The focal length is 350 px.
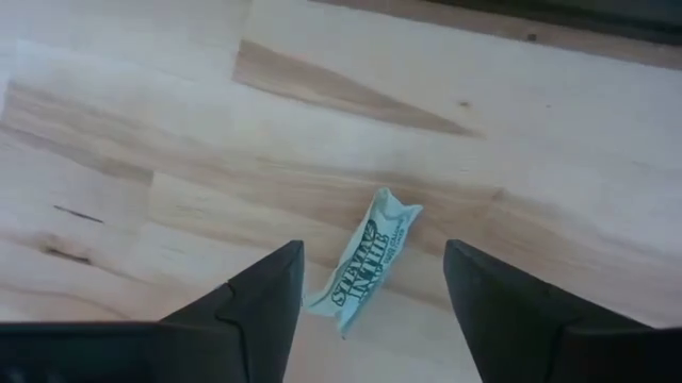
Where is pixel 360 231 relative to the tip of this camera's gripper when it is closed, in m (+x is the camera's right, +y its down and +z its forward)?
(-0.004, -0.004, 0.022)

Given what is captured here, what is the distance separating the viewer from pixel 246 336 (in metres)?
0.060

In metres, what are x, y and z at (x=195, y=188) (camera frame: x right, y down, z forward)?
(-0.066, -0.002, 0.154)

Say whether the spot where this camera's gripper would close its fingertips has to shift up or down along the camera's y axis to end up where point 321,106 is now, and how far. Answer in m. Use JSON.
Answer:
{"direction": "up", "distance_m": 0.054}

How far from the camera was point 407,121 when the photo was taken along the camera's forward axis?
138 millimetres

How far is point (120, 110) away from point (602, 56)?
0.202 m

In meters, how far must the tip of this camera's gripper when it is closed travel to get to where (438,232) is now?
0.038

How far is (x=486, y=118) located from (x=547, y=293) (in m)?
0.080

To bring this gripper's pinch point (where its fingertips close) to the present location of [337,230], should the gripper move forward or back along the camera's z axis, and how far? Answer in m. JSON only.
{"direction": "forward", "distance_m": 0.034}

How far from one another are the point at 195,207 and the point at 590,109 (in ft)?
0.536

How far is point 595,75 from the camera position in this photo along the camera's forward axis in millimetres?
126

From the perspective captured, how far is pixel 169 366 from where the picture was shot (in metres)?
0.039

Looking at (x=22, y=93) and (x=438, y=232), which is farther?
(x=22, y=93)

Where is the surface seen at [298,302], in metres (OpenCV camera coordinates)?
(-0.012, 0.031, 0.099)

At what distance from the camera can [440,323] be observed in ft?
0.447

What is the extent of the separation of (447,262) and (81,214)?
0.552 feet

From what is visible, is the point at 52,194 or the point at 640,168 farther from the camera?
the point at 52,194

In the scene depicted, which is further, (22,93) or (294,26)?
(22,93)

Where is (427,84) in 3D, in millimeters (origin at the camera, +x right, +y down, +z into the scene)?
(33, -43, 136)

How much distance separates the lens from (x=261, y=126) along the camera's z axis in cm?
14.8

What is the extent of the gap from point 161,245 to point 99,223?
0.113 ft

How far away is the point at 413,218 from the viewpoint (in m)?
0.132

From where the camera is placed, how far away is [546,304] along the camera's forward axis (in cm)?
6.5

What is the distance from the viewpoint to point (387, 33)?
0.455 ft

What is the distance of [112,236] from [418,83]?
154 mm
